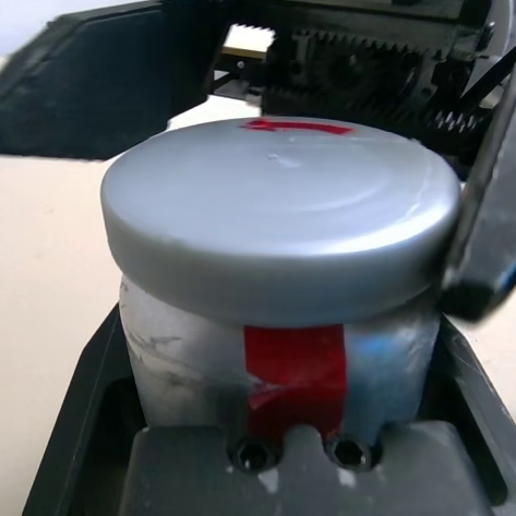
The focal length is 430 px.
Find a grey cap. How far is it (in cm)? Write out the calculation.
Pixel: (266, 222)
Endpoints: (105, 222), (454, 222)
Size in the image = 454 - 105 = 349 px
Real size ≈ 5.5 cm
Depth = focal length * real size / size in the image = 430 * 5.5 / 349 = 6.8 cm
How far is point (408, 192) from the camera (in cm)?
6.9
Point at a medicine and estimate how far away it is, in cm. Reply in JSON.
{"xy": [276, 242], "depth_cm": 5.9}
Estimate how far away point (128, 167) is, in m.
0.080
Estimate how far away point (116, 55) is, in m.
0.106
